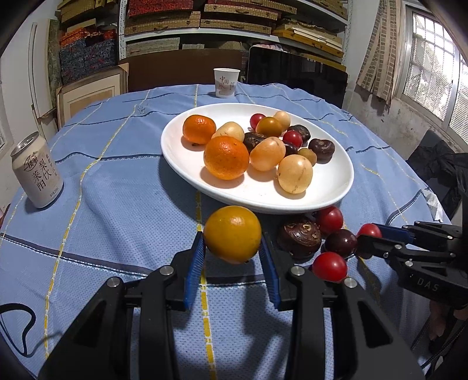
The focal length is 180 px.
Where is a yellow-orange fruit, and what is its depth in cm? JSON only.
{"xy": [232, 234], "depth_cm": 9.7}
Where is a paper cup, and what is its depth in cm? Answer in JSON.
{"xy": [226, 82], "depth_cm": 41.4}
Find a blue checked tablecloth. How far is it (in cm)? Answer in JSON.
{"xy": [117, 190], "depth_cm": 17.4}
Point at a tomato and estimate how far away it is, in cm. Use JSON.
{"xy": [369, 230], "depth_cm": 14.0}
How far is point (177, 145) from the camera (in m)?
0.212
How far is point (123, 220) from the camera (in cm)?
14.6
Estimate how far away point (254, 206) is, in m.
0.134
